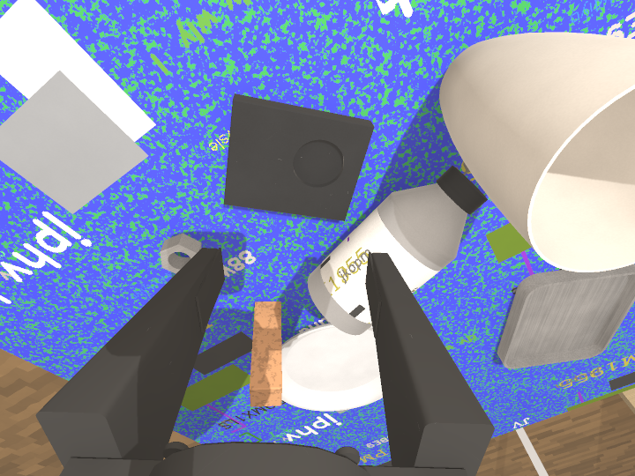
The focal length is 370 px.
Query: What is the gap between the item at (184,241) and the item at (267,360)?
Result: About 61 mm.
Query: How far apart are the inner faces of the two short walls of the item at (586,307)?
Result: About 118 mm.
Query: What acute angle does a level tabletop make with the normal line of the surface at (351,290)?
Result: About 53°.
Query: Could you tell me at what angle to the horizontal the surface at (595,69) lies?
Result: About 89°.
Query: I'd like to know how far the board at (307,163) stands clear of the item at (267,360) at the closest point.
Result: About 95 mm.
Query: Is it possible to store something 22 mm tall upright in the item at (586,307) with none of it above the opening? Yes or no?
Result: No.
